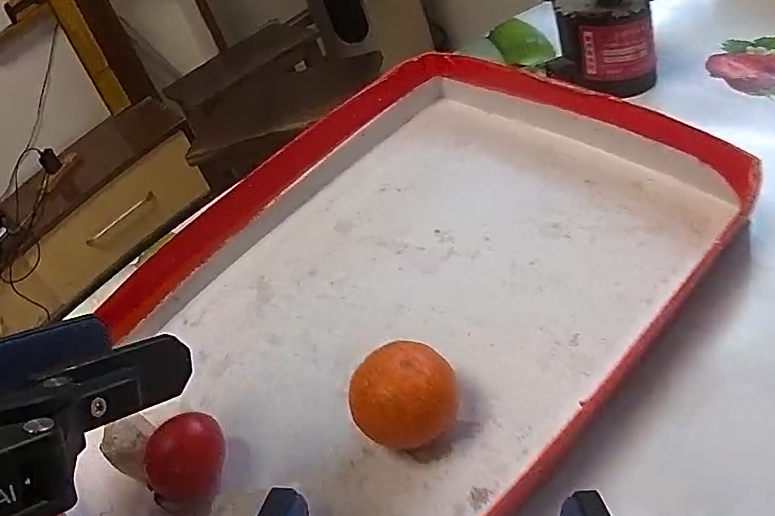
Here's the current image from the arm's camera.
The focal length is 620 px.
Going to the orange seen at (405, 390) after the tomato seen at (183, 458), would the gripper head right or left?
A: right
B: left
A: right

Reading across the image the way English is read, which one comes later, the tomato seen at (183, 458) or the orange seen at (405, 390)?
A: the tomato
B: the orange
B: the orange

